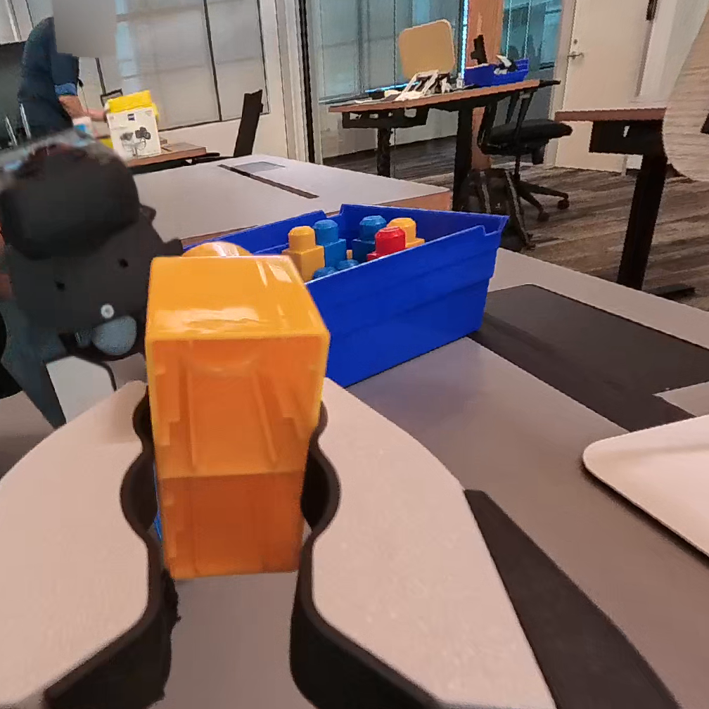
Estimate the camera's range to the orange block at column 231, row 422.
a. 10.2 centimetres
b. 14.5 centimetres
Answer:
a.
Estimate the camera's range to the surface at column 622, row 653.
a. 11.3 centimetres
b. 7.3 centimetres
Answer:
b.
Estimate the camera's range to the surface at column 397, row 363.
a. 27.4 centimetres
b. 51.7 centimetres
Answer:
b.
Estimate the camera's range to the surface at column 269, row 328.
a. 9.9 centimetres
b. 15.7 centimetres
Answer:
a.
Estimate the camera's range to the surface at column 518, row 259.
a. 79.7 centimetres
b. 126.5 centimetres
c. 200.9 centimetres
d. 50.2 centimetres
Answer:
a.
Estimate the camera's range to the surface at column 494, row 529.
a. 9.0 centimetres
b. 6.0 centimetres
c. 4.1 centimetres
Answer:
a.
